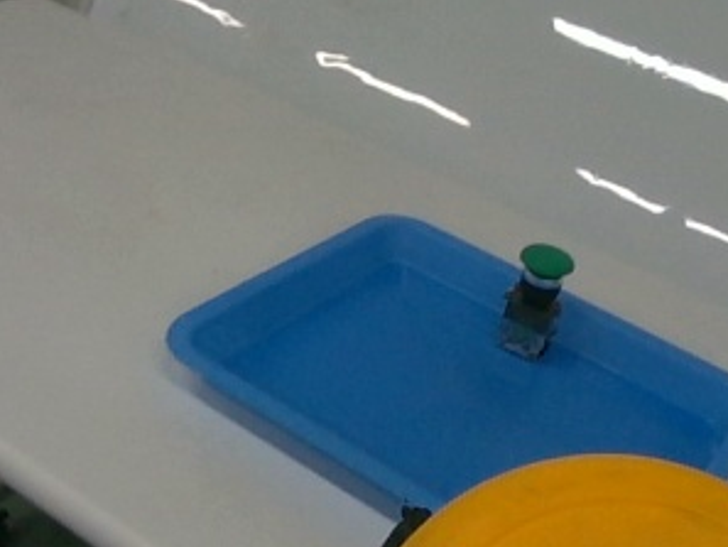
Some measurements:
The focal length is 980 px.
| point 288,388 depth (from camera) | 61.8 cm |
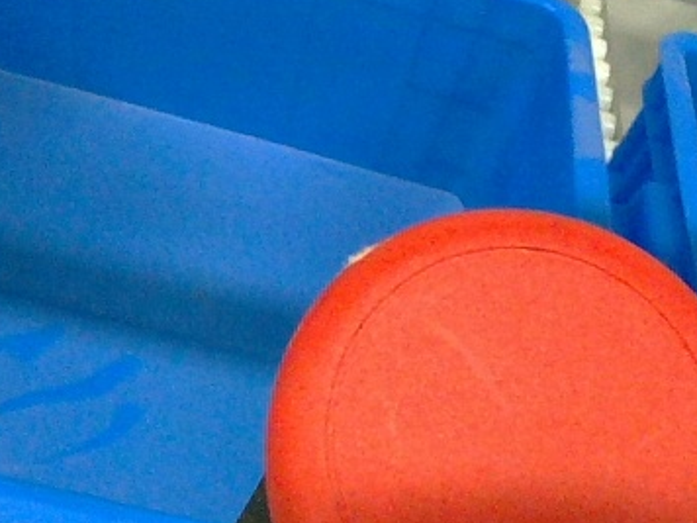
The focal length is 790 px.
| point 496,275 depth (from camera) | 6.4 cm |
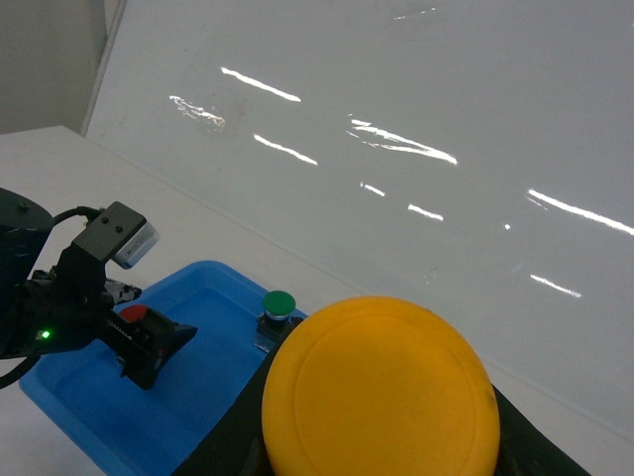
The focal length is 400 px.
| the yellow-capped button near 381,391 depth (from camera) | 6.6 cm |
